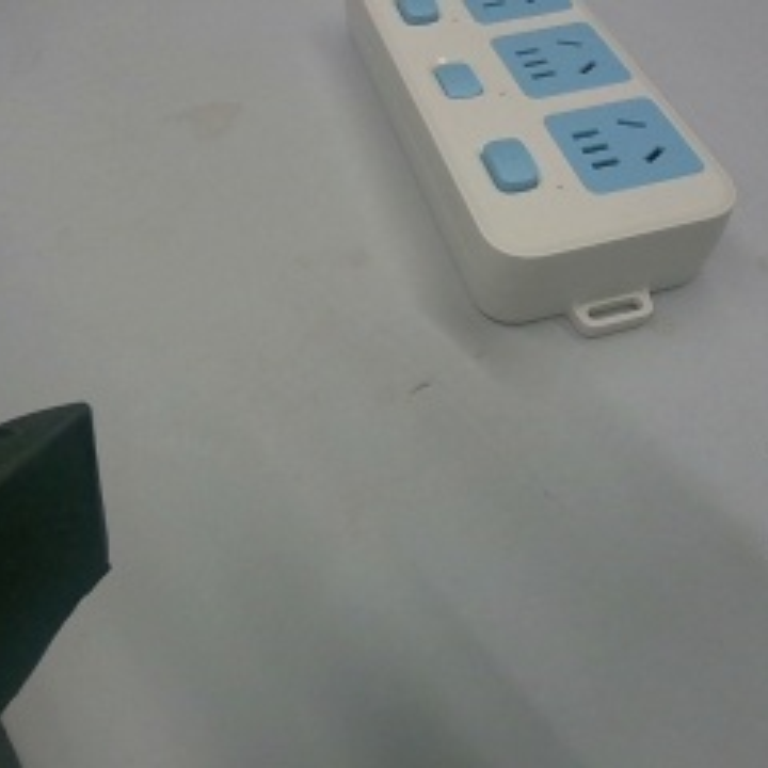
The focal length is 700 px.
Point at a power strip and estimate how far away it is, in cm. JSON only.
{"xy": [577, 187], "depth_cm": 18.2}
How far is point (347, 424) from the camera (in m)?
0.179
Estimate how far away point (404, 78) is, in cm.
21.1
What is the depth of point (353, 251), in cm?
21.1
